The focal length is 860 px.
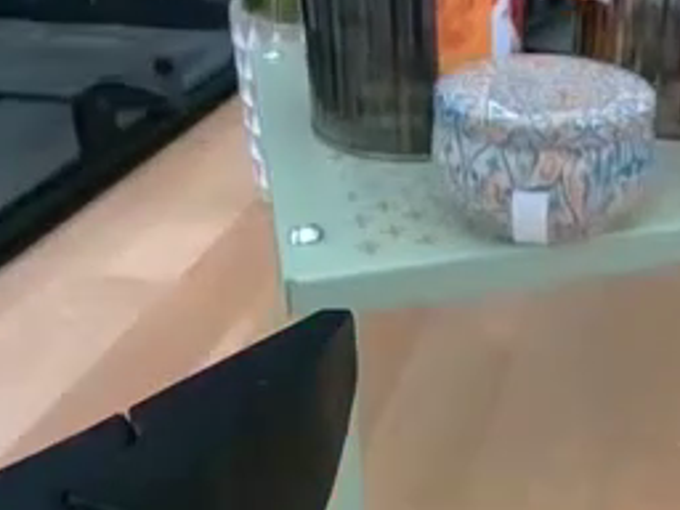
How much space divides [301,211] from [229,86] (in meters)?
0.506

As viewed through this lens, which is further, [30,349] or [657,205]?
[30,349]

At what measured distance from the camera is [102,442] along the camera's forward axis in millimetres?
77

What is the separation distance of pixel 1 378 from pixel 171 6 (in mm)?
3416

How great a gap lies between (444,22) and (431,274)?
0.274 ft

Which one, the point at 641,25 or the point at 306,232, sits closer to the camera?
the point at 306,232

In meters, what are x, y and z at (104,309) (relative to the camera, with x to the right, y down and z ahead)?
(-0.115, 0.027, 0.475)

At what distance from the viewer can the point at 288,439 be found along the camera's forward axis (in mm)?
90

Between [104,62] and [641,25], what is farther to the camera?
[104,62]

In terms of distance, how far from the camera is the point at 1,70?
358.6 centimetres

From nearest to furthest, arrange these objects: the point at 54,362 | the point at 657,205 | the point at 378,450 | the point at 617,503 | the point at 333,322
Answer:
the point at 333,322
the point at 657,205
the point at 617,503
the point at 378,450
the point at 54,362

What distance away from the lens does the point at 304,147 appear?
301mm

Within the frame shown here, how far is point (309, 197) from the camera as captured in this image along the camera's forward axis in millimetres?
266

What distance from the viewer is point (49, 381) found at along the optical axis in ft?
1.398

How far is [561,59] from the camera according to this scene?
0.245 metres

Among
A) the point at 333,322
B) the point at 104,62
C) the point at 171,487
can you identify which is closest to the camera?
the point at 171,487

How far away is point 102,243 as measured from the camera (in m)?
0.538

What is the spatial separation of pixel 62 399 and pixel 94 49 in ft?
11.771

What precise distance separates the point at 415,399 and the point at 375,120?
6.05 inches

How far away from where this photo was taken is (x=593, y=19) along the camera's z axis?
0.290 meters

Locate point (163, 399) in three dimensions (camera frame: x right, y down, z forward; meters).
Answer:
(-0.016, 0.013, 0.086)

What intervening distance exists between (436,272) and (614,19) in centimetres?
12.1

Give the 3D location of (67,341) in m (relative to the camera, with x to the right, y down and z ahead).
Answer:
(-0.126, 0.040, 0.455)
